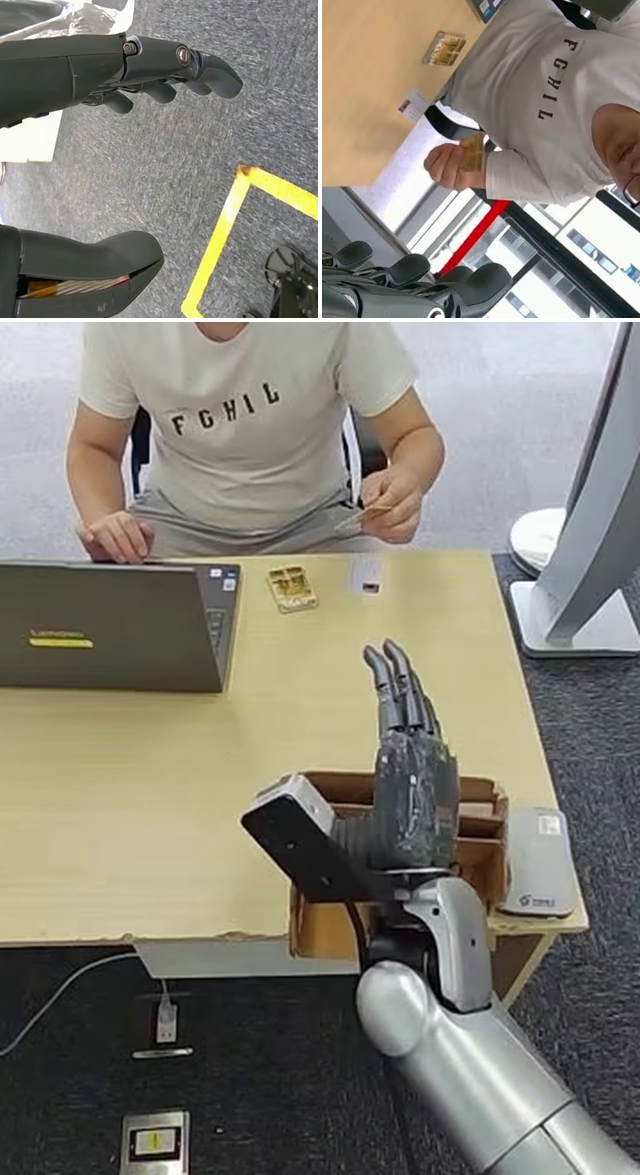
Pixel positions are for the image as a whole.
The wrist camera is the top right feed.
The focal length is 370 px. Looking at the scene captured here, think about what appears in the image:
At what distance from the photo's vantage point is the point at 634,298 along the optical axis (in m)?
3.699

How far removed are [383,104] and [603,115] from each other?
0.475m

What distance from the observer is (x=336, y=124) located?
1.814ft

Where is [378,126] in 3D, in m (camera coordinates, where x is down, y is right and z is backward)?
(-0.060, -0.186, -0.657)

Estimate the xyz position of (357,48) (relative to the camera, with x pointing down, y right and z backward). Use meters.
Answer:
(-0.150, -0.166, -0.488)

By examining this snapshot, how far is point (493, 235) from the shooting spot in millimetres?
4312

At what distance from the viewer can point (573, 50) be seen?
893 mm

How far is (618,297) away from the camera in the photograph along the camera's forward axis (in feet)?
11.784

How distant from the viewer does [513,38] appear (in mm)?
950

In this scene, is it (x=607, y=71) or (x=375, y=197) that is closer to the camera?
(x=607, y=71)

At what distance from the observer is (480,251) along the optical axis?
4308 mm

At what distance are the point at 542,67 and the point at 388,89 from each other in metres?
0.422

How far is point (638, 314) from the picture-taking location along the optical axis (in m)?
3.540

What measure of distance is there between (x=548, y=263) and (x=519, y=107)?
3431 millimetres

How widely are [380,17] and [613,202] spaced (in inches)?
146.28

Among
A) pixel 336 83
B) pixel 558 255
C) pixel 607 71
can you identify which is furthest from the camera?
pixel 558 255

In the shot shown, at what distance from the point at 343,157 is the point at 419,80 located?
194 millimetres

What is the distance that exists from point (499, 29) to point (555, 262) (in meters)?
3.213

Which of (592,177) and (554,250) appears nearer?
(592,177)

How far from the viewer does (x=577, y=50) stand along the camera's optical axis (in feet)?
2.911

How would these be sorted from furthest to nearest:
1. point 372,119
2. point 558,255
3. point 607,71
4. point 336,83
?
1. point 558,255
2. point 607,71
3. point 372,119
4. point 336,83

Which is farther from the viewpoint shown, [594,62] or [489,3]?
[594,62]

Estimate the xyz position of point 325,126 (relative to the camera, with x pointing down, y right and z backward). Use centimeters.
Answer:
(-5.1, -23.4, -53.2)
